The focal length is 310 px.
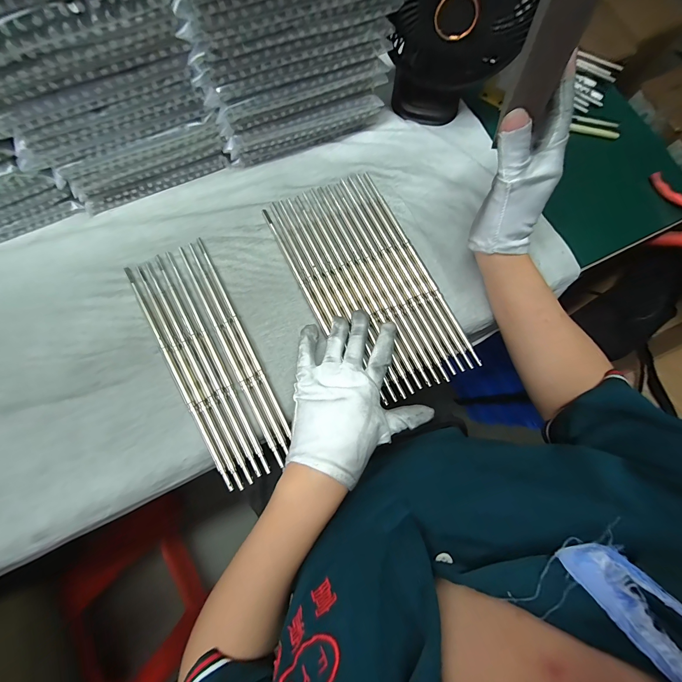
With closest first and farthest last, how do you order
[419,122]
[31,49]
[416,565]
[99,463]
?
[416,565] → [31,49] → [99,463] → [419,122]

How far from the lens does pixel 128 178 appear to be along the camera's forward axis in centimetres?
34.6

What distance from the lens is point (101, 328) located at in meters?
0.332

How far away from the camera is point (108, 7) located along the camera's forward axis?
214mm

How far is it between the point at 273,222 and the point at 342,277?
0.353ft

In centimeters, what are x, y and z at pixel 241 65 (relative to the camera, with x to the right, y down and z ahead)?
(-8.9, -24.6, 27.5)

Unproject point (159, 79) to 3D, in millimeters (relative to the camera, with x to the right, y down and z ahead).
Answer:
(-159, -230, 271)

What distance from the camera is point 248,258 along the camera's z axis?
35.5 cm

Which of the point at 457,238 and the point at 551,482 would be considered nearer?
the point at 551,482

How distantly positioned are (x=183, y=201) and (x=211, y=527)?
94.7 centimetres

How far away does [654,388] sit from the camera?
1.585 feet

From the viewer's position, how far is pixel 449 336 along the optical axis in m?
0.333

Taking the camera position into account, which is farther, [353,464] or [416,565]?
[353,464]

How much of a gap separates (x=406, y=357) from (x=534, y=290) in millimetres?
140

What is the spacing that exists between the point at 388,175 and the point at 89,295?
371 mm

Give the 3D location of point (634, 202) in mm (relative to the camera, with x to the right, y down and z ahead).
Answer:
(388, -184, 409)

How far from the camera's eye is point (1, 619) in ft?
1.541

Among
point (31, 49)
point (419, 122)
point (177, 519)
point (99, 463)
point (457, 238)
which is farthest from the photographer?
point (177, 519)

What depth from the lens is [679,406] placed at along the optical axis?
1.520 ft

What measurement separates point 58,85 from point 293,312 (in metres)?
0.265

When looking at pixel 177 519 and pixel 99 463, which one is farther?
pixel 177 519

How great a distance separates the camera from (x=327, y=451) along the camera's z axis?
24.6 cm

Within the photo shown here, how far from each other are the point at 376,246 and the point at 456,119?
0.222m
